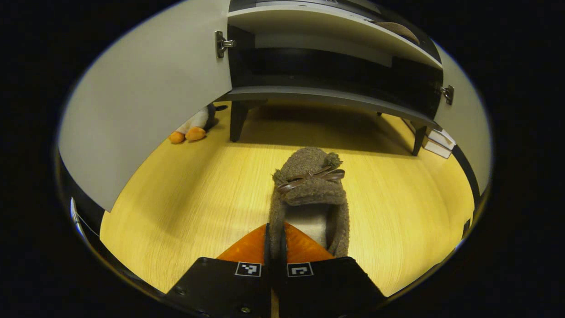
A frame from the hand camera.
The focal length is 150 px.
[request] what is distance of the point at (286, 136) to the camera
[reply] About 13.1 in.
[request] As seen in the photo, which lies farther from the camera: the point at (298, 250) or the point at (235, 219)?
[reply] The point at (235, 219) is the more distant one.
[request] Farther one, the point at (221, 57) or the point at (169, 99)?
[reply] The point at (221, 57) is the more distant one.
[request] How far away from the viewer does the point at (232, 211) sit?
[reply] 7.7 in, roughly.
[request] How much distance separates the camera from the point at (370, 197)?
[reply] Depth: 8.0 in.
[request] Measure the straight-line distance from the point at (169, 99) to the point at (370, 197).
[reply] Roughly 12.4 in in a straight line.
